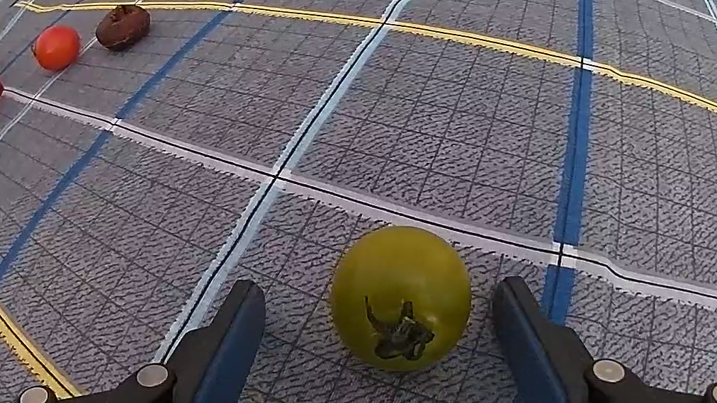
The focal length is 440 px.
[request] Which is more close to camera, the green tomato seen at (402, 296) or the small red tomato seen at (57, 45)?
[reply] the green tomato
[request] which is nearer, the dark brown fruit or the plaid cloth
[reply] the plaid cloth
[request] The green tomato seen at (402, 296): how wide?
[reply] 0.035 m
